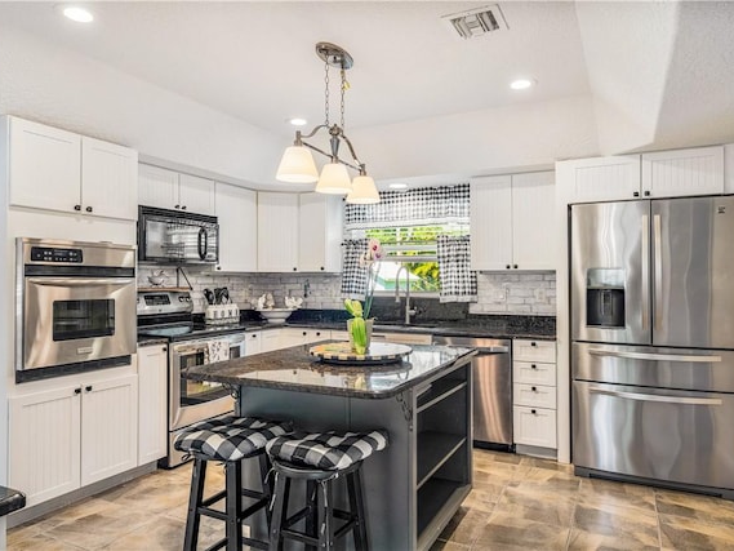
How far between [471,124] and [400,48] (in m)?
1.37

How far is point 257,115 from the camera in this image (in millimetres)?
4247

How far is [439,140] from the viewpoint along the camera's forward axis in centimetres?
437

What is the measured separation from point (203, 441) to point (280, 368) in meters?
0.47

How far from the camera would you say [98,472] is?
324 centimetres

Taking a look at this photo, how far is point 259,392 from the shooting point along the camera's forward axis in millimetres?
2615

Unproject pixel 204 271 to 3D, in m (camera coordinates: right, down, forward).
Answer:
(-1.52, -0.04, 4.80)

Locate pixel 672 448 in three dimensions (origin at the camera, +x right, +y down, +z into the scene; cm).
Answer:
(198, 112, 329)

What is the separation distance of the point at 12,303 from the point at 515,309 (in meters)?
3.76

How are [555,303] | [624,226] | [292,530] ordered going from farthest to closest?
1. [555,303]
2. [624,226]
3. [292,530]

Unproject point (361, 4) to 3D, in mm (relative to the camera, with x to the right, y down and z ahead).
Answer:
(-25, -1331, 2516)

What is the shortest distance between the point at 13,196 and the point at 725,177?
435 centimetres

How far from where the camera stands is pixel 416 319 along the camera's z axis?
501 centimetres

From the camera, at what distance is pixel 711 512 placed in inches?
118

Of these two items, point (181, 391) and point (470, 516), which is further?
point (181, 391)

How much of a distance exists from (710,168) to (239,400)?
3.33 m

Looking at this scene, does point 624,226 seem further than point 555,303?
No

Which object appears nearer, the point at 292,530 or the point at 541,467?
the point at 292,530

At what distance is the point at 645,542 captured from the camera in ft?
8.68

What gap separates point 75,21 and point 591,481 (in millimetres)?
4211

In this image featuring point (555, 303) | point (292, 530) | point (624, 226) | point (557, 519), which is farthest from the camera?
point (555, 303)

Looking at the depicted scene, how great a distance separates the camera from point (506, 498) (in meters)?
3.20

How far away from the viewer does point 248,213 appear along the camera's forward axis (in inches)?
202
